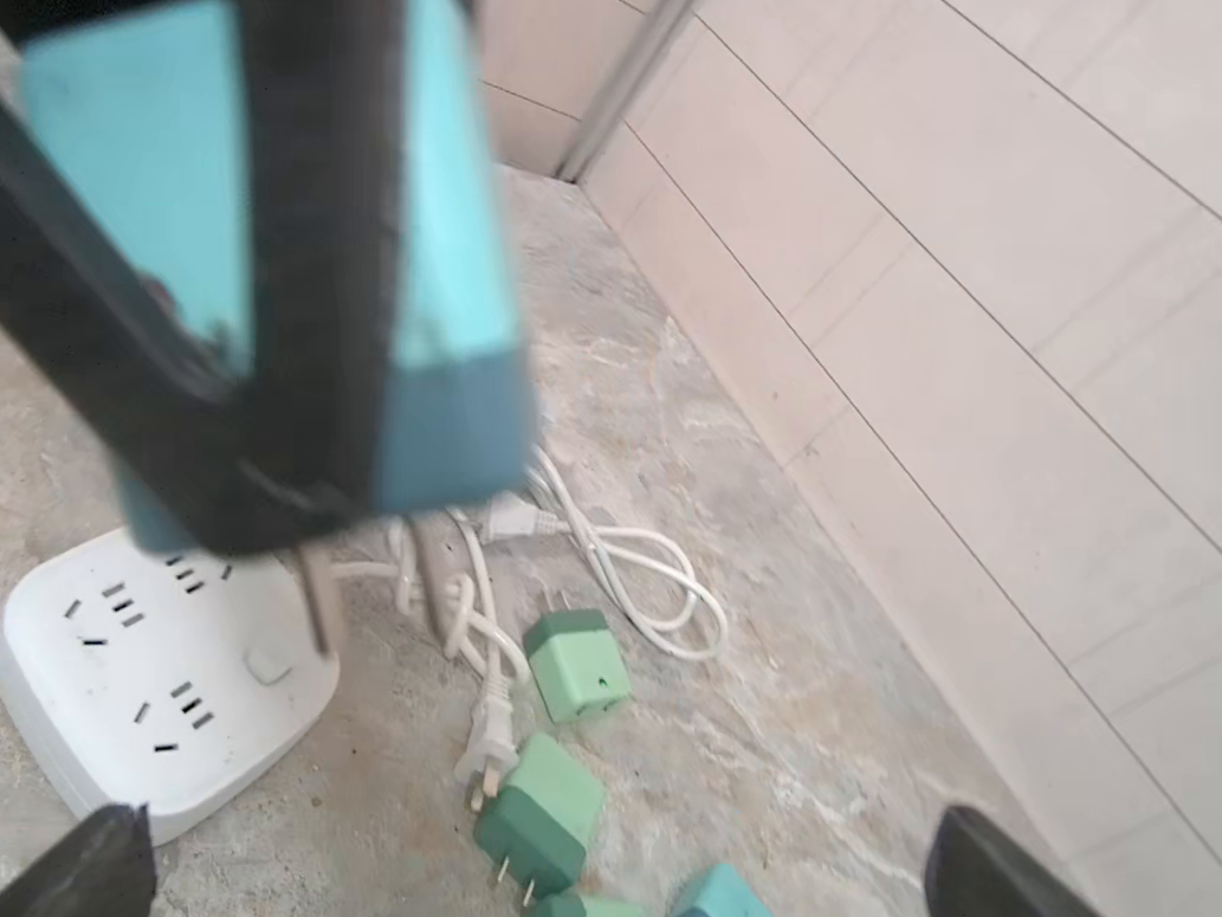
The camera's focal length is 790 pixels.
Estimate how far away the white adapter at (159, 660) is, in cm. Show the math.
True size: about 9.9 cm
Edge pixels: (82, 545), (243, 786)
Size in the image = sqrt((243 - 82)^2 + (786 - 545)^2) = 290 px
Distance = focal length * true size / size in the image = 790 * 9.9 / 290 = 27.0 cm
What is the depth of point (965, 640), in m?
0.621
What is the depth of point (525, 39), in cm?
79.3
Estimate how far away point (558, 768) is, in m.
0.341
